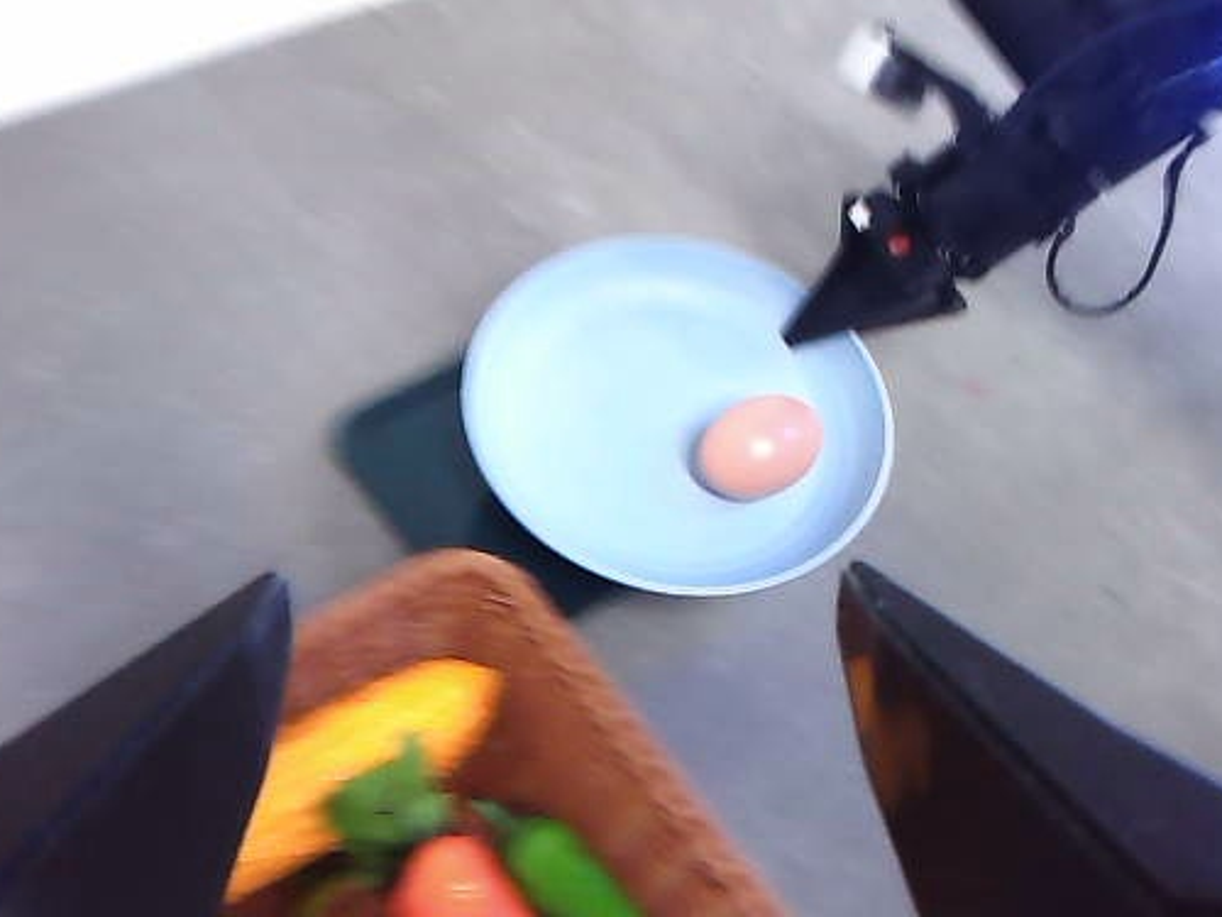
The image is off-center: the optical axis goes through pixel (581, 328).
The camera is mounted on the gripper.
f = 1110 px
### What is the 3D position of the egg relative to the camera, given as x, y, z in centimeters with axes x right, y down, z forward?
9.1, 6.0, 56.6

